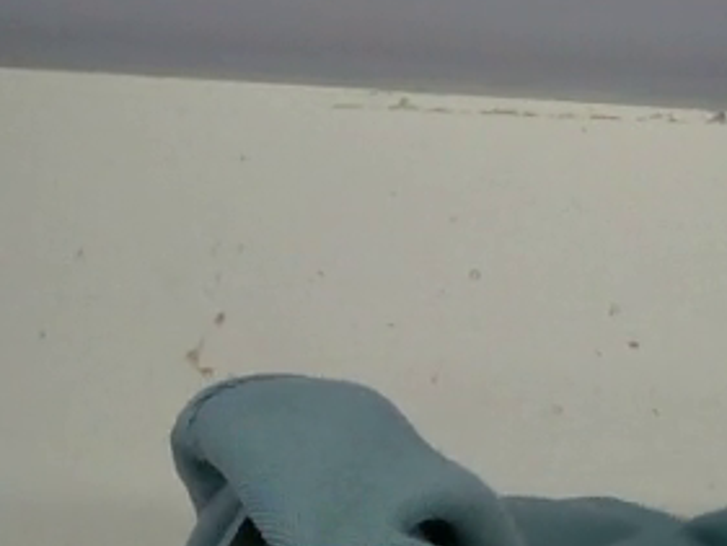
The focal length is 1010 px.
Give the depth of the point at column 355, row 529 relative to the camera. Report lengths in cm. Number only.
10.8

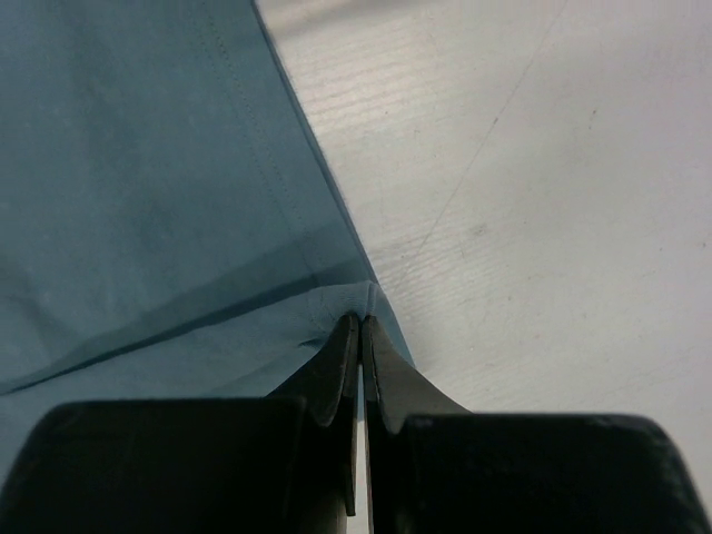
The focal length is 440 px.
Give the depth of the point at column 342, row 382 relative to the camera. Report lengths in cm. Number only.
8.9

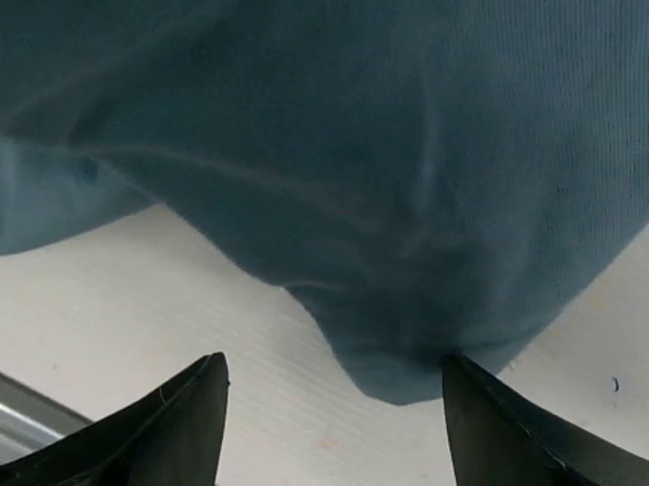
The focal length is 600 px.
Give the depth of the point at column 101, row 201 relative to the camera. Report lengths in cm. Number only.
15.7

